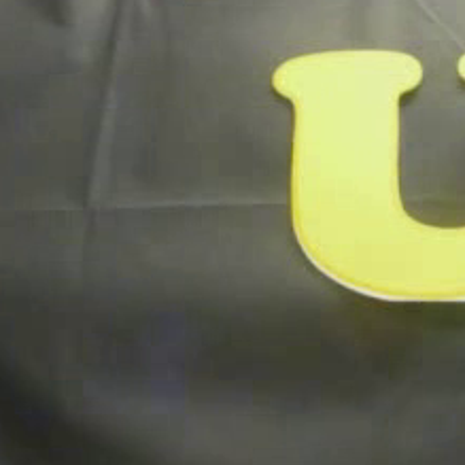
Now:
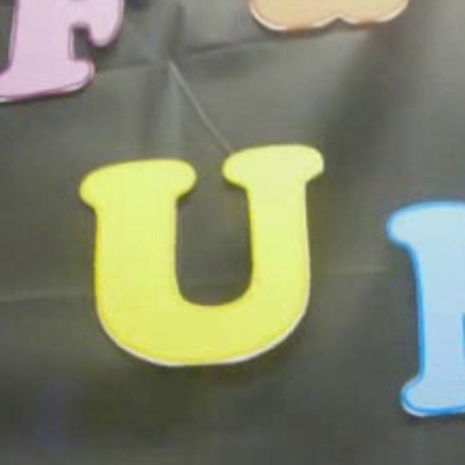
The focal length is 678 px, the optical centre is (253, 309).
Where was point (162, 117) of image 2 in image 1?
[374, 8]
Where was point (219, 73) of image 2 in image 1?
out of view
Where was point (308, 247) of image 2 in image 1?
out of view
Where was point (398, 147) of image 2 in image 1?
out of view
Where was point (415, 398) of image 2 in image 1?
out of view
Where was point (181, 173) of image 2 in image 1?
[405, 67]
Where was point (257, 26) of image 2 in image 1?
out of view
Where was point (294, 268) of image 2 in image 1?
out of view
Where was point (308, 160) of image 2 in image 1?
out of view
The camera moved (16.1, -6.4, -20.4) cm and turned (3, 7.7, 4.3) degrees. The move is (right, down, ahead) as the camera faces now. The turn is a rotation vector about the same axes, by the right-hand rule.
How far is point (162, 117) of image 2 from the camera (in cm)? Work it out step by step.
In image 1: (374, 8)
Lens distortion: too large to triangulate
Estimated depth ≈ 102.0 cm
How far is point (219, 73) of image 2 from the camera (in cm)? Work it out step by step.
In image 1: out of view, so can't triangulate
Estimated depth ≈ 103.2 cm
